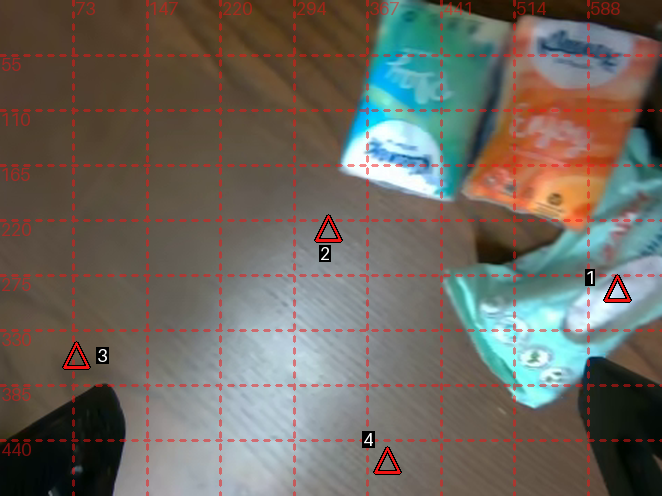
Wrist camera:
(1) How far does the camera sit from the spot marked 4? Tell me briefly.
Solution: Roughly 24.7 cm.
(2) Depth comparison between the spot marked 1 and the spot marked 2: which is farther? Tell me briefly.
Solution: I'd go with the spot marked 2.
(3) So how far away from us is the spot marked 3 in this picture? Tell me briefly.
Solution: Somewhere near 29.0 cm.
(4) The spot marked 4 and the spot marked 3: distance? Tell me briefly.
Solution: Approximately 20.6 cm.
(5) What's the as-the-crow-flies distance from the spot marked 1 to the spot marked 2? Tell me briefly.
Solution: About 13.0 cm, straight-line.
